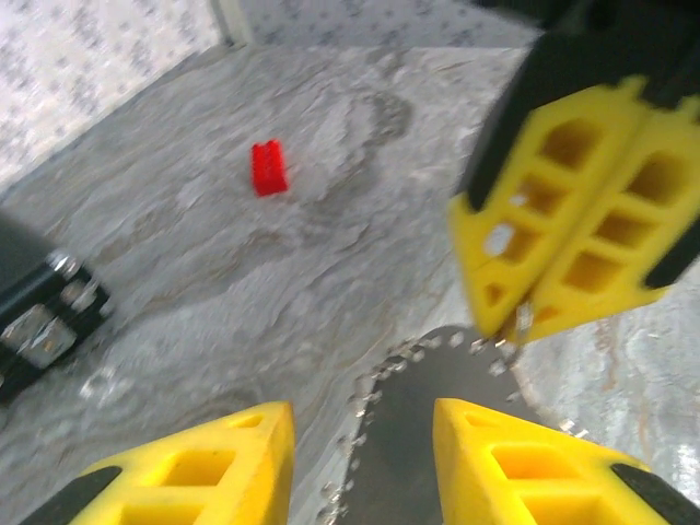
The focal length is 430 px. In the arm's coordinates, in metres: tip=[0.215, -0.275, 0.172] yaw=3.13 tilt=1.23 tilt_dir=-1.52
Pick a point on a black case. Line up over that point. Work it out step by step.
Black case: at (38, 317)
Spot straight below the gripper: (375, 462)
Error right in the picture ≈ -0.233 m
Error up in the picture ≈ 0.129 m
Picture right, in the arm's axes = (cos(yaw), sin(yaw)) = (cos(3.13), sin(3.13)) = (-1.000, 0.012)
Picture up, in the arm's axes = (-sin(yaw), cos(yaw)) = (-0.012, -1.000)
Move = error right × picture right + error up × picture up = -0.233 × (-1.000, 0.012) + 0.129 × (-0.012, -1.000) = (0.231, -0.132) m
Target = tip + move = (0.215, -0.275) + (0.231, -0.132) = (0.446, -0.407) m
Length of the move = √(0.231² + (-0.132)²) = 0.266 m
Lined up before the move (within 0.02 m)? 0.266 ≥ 0.02, so no
